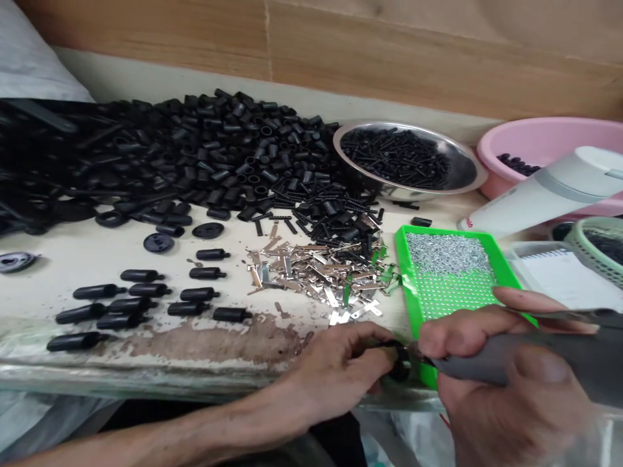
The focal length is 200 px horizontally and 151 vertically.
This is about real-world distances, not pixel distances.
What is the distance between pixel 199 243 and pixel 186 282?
7.0cm

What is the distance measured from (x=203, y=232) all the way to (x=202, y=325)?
0.502 feet

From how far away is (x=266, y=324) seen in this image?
23.4 cm

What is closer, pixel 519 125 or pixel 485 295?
pixel 485 295

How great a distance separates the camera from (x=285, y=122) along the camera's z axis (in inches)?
16.08

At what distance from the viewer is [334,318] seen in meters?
0.241

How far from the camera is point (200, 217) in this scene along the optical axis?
12.57 inches

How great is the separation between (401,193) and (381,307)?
0.252 metres

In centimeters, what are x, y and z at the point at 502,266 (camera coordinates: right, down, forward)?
(27.1, 6.2, 27.2)

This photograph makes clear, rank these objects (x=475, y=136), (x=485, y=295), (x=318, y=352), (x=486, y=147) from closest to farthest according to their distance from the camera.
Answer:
(x=318, y=352) < (x=485, y=295) < (x=486, y=147) < (x=475, y=136)

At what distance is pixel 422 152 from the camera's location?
1.341ft

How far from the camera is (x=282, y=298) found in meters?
0.252

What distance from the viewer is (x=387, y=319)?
24.6cm

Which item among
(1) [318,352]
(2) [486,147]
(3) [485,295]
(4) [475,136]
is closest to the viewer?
(1) [318,352]

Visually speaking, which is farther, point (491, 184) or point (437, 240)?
point (491, 184)

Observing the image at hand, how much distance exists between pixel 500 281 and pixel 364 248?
0.200m

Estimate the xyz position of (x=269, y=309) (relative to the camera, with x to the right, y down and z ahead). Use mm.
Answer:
(-50, 119, 244)

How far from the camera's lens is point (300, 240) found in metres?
0.305

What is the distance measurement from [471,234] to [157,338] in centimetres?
44.9

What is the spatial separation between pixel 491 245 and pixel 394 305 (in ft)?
0.638

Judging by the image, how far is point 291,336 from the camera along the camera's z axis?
22.8 centimetres

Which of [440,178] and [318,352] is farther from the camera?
[440,178]

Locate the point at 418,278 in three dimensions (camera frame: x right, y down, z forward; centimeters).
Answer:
(14.8, 8.3, 27.2)
